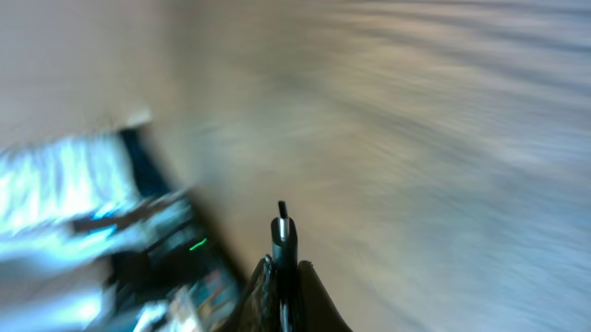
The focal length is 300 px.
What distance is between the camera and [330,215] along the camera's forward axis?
20.7cm

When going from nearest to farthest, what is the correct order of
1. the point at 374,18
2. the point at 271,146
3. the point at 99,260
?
the point at 374,18 < the point at 271,146 < the point at 99,260

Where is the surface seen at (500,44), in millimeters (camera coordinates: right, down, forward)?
(69, -40, 98)

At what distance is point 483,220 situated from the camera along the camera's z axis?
0.391ft

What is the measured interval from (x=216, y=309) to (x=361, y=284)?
27.4 centimetres

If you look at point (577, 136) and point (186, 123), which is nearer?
point (577, 136)

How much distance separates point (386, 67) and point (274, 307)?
114 millimetres

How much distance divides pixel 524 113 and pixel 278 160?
6.75 inches

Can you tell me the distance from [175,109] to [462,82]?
0.44 meters

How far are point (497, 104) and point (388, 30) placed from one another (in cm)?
5.5

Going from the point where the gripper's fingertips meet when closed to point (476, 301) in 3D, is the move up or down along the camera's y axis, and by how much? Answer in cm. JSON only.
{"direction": "down", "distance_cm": 2.6}

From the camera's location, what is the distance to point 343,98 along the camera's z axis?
165 mm

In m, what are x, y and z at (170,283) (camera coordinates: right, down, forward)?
(-0.169, 0.164, 0.411)

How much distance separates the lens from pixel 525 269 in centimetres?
11.2

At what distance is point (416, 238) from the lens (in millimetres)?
150

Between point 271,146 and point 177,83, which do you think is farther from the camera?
point 177,83

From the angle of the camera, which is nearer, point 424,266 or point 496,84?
point 496,84

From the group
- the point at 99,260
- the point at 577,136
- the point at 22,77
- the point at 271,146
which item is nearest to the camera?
the point at 577,136

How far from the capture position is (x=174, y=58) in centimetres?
40.6

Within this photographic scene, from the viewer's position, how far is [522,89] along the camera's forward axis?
0.317ft

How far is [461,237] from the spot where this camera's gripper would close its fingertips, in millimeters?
81

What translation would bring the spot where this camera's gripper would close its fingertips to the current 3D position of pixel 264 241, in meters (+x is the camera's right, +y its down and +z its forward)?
(-0.030, 0.047, 0.225)

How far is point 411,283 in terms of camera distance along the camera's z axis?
0.16 m

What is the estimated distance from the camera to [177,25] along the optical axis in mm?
354

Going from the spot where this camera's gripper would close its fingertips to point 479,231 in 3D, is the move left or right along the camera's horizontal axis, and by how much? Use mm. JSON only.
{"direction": "right", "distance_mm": 77}

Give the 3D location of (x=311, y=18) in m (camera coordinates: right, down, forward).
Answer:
(0.011, -0.082, 0.167)

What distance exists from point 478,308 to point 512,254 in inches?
1.38
